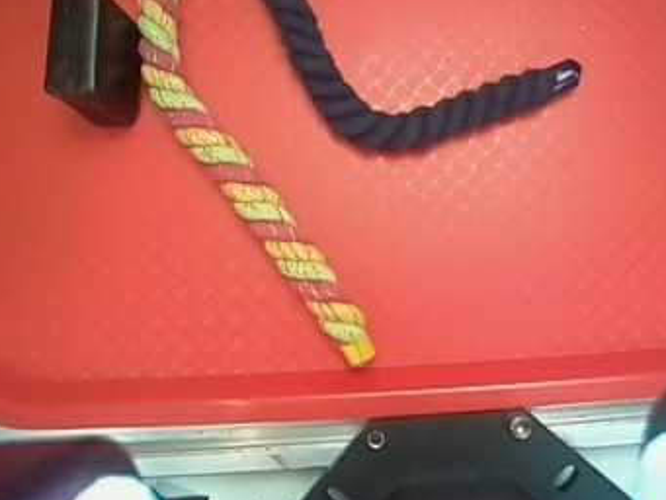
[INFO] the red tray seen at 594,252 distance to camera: 27.8 centimetres
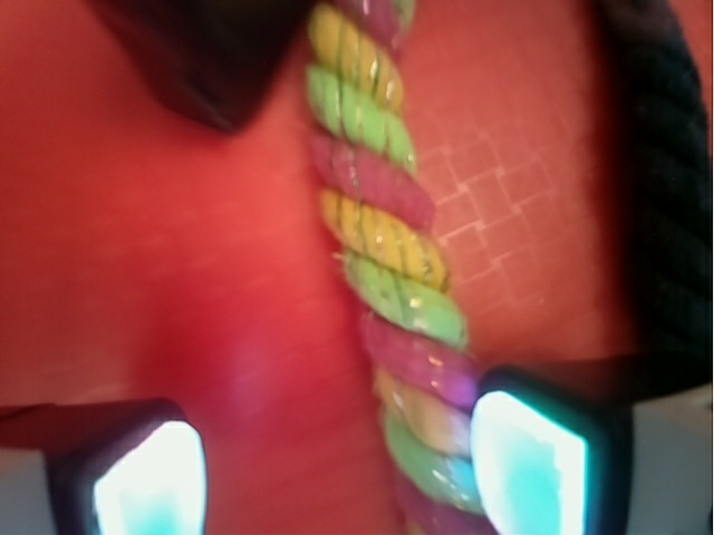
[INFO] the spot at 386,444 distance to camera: 8.1 centimetres
